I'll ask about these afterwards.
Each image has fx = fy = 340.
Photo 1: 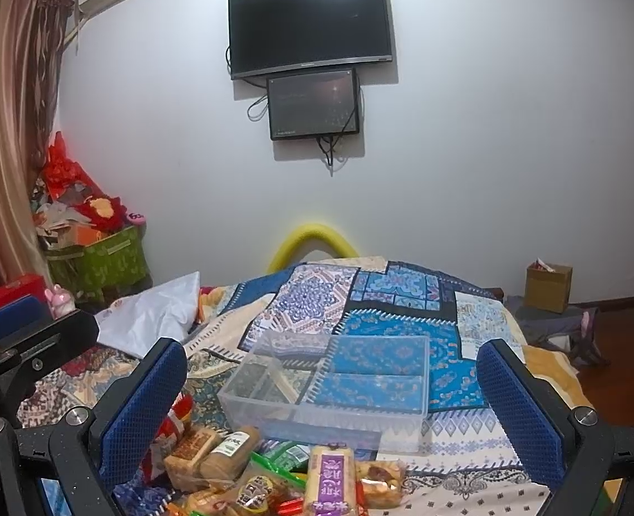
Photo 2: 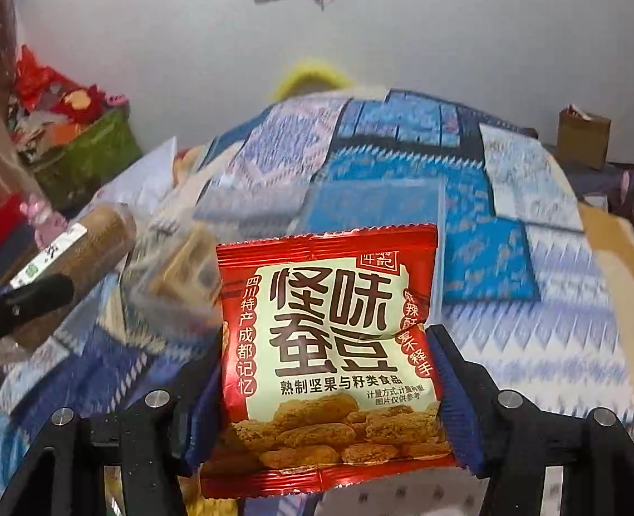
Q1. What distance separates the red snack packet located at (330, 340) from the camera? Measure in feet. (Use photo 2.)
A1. 0.3

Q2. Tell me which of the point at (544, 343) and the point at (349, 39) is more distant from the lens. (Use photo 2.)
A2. point at (349, 39)

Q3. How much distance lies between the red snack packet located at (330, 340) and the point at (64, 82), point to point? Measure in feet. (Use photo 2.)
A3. 7.0

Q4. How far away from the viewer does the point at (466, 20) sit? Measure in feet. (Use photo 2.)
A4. 3.2

